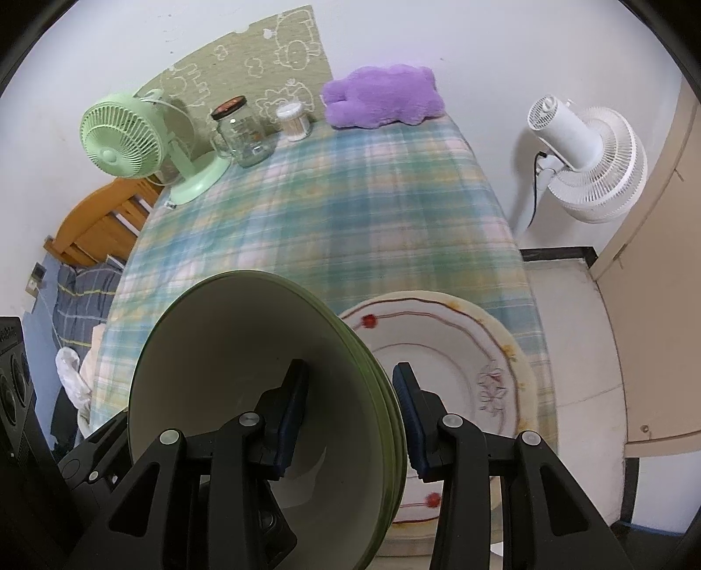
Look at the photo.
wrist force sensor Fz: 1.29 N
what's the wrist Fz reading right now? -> 1.29 N
Is the patterned plate seen at (x=473, y=373) farther from the camera than the point at (x=446, y=78), or is it the other way around? Format: JSON -> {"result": "point at (x=446, y=78)"}
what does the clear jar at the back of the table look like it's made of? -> Glass, or clear plastic
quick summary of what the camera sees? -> A black gripper is at a bowl beside a decorated plate on a plaid-covered table, with a green fan, jars and a purple fluffy object at the far end and a white fan off to the right.
